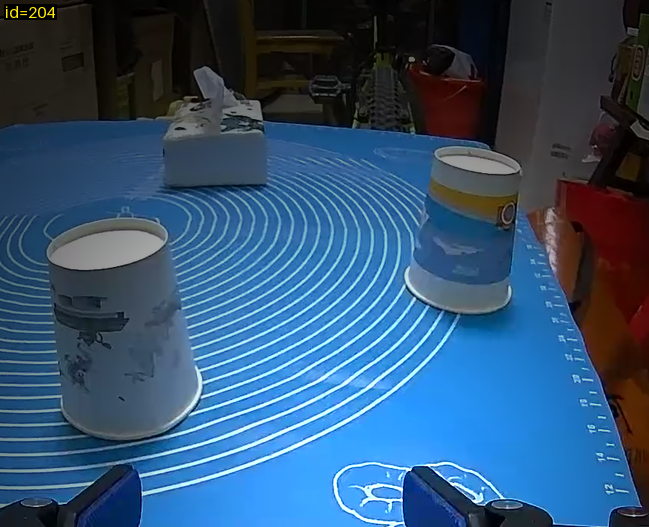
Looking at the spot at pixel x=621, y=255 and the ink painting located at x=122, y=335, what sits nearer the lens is the ink painting located at x=122, y=335.
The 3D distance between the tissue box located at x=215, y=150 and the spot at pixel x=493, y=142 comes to 73.6 inches.
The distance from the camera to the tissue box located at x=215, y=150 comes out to 19.2 inches.
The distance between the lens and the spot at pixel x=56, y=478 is 8.1 inches.
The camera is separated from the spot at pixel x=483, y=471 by 8.8 inches.
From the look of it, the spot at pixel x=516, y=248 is 16.7 inches from the camera.
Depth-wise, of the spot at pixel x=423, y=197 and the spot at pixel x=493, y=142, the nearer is the spot at pixel x=423, y=197.
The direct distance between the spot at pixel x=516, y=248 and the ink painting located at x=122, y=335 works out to 12.2 inches.
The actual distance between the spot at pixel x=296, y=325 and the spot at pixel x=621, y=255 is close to 35.7 inches.
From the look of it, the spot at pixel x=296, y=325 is 12.4 inches from the camera.
